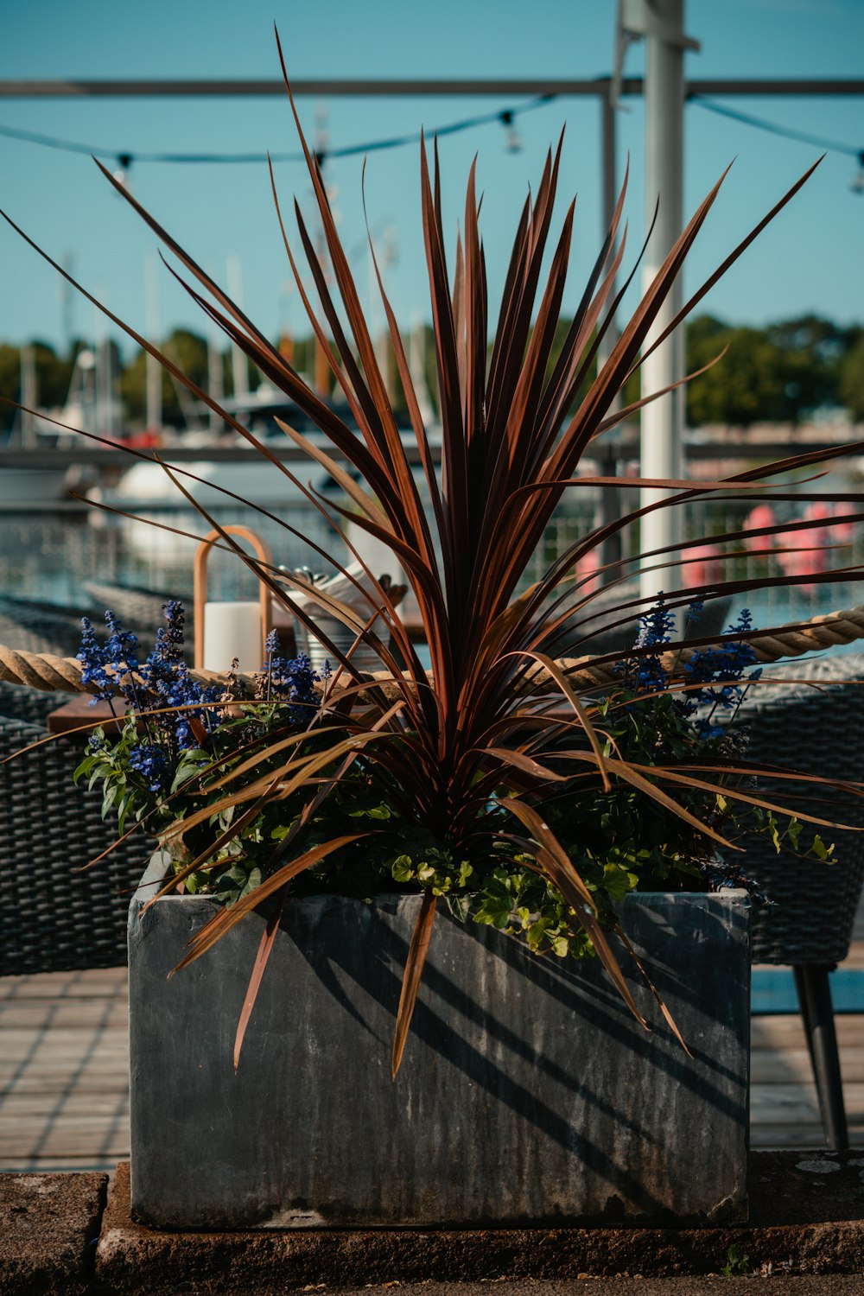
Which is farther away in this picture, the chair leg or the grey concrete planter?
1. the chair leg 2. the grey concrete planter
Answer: 1
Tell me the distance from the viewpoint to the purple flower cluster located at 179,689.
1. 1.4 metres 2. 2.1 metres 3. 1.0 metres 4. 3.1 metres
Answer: 2
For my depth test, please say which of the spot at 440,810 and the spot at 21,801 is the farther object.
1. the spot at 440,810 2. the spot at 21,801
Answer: 2
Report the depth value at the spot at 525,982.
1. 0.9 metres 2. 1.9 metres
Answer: 2
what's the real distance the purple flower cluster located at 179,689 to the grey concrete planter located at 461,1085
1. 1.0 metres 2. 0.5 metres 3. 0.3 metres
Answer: 2
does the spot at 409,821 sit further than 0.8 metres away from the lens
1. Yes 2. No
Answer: 1
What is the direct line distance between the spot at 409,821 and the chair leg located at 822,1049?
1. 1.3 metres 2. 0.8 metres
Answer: 2
